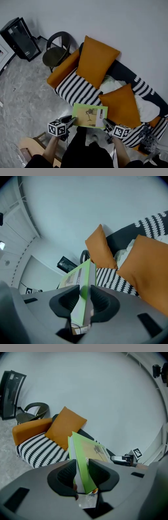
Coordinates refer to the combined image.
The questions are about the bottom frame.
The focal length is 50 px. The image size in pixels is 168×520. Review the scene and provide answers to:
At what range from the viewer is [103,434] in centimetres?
82.9

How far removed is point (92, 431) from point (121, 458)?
66.4cm

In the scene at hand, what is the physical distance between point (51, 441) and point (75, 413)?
0.531 m

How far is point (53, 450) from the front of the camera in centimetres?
51.6

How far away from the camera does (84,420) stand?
71.6 cm

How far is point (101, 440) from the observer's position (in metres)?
0.880

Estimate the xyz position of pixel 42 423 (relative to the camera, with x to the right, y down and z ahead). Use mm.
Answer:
(-540, -160, 519)

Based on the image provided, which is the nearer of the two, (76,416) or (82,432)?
(76,416)

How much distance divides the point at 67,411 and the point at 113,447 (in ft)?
3.416

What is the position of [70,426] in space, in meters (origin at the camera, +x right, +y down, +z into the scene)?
(-0.179, -0.121, 0.616)

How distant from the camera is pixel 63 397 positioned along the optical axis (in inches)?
25.67

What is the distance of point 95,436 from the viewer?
85.8 cm

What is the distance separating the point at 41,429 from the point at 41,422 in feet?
0.342

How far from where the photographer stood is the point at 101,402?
637mm

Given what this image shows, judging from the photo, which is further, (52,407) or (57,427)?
(52,407)

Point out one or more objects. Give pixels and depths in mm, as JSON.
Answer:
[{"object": "black-and-white striped seat cover", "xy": [40, 450], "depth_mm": 409}]

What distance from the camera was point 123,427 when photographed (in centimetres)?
73.3

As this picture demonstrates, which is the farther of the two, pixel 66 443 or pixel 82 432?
pixel 82 432
